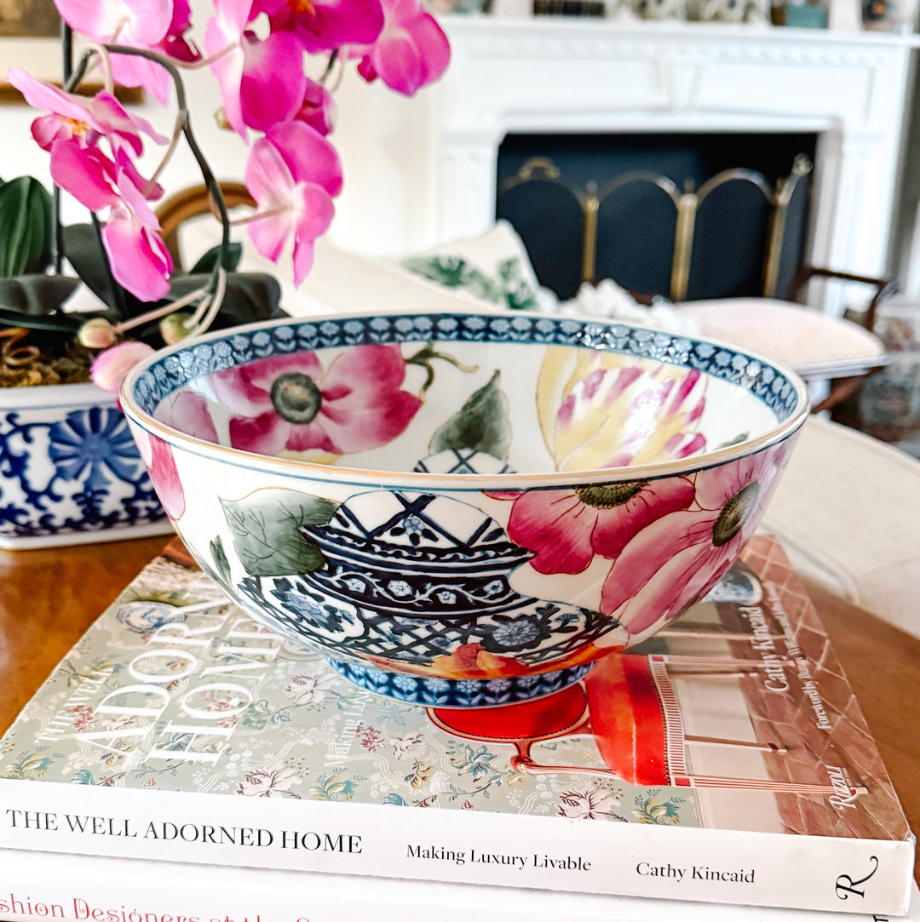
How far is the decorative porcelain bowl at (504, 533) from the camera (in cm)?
28.1
